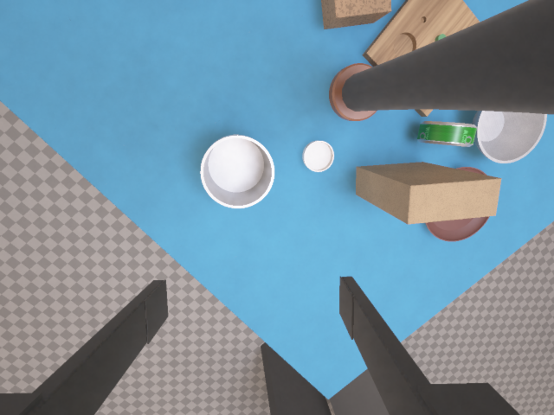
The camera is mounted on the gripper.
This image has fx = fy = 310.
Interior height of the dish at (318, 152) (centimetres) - 1.1 cm
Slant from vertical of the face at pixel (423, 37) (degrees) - 90°
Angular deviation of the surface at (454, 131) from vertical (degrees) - 68°
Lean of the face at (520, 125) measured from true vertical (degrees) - 34°
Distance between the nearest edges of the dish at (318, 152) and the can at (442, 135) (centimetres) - 14.6 cm
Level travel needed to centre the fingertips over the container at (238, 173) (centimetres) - 0.6 cm
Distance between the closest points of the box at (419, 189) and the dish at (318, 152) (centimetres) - 5.0 cm
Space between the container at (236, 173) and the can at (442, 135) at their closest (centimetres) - 25.8 cm
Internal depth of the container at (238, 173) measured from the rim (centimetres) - 8.1 cm
